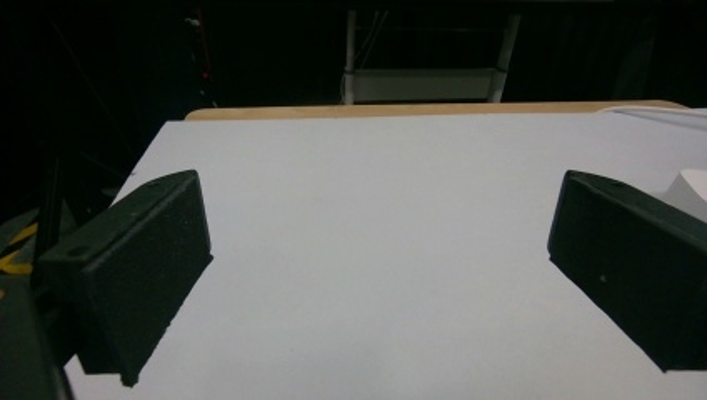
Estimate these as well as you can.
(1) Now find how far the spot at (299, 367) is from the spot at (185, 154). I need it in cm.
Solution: Between the spot at (185, 154) and the spot at (299, 367), the distance is 29.8 cm.
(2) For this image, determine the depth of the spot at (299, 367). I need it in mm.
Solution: The spot at (299, 367) has a depth from the camera of 187 mm.
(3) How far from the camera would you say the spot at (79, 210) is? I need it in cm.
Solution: From where the picture was taken, the spot at (79, 210) is about 146.8 cm away.
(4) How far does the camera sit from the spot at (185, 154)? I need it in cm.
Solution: The spot at (185, 154) sits 40.0 cm from the camera.
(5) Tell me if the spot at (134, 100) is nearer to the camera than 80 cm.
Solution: No.
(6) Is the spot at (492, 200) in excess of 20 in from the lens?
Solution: No.
